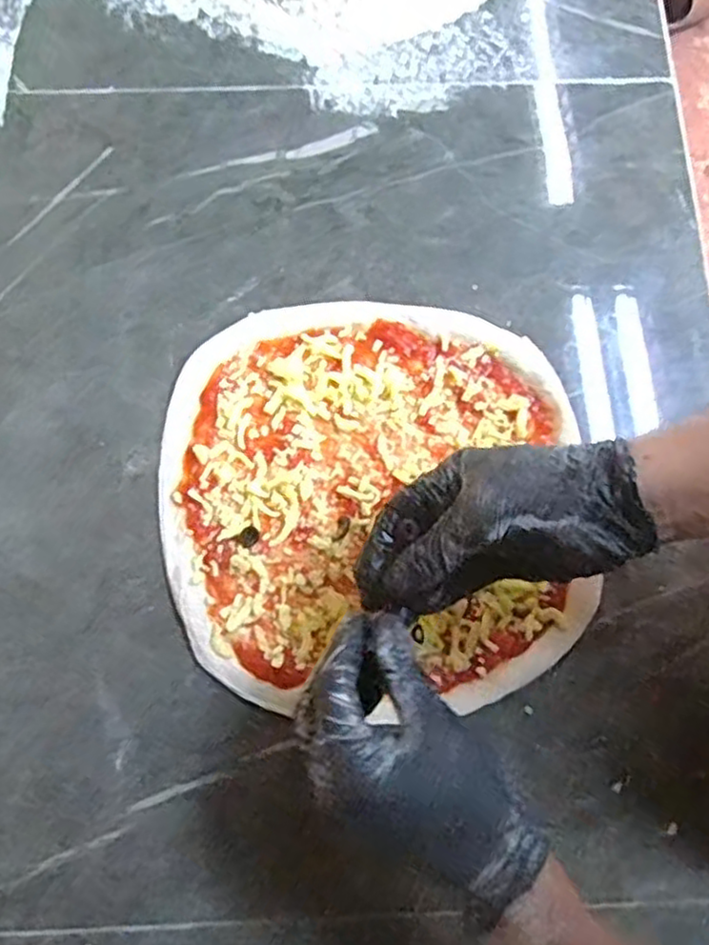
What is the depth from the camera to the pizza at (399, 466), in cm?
47.5
